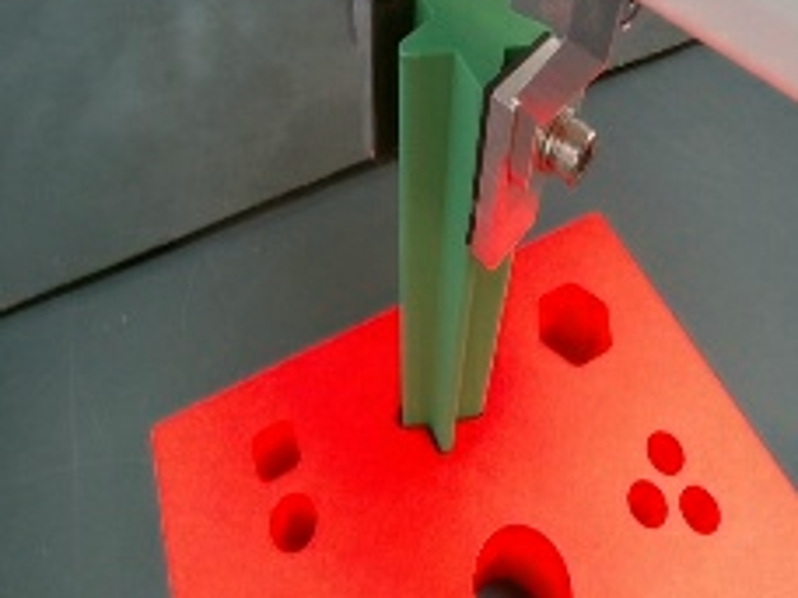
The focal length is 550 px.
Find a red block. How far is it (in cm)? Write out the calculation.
Pixel: (428, 554)
Edge pixels: (155, 472), (782, 472)
Span in pixels = 782 - 155 = 627 px
Physical span: about 25.2 cm
Distance from the camera = focal length * physical span / span in pixels = 550 * 25.2 / 627 = 22.1 cm
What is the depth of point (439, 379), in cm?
19.6
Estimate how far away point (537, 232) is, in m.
0.345
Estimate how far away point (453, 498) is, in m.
0.215
